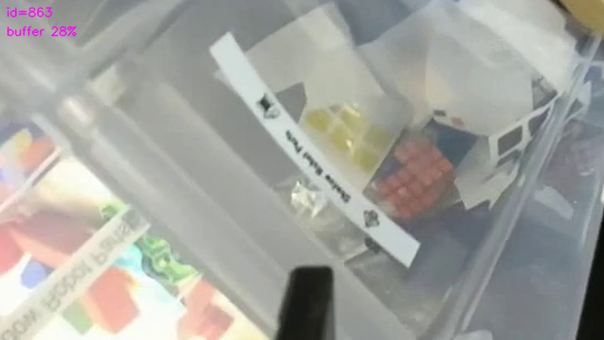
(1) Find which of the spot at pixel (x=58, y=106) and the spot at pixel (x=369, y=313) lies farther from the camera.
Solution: the spot at pixel (x=369, y=313)
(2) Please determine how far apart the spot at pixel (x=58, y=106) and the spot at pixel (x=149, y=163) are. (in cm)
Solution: 2.3 centimetres
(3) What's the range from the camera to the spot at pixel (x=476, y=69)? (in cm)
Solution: 37.5 centimetres
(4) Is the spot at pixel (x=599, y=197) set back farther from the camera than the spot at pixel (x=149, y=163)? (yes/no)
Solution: yes
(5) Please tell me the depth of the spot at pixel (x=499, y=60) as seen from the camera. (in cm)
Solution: 37.8 centimetres
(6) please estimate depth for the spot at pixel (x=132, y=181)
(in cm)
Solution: 19.0 centimetres
